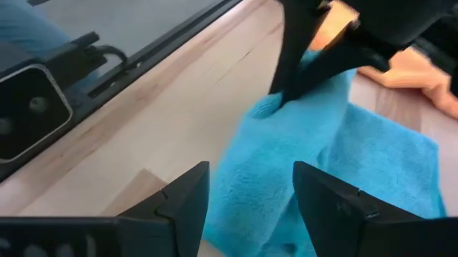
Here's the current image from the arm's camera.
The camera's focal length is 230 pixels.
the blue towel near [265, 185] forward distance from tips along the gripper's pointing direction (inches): 0.5
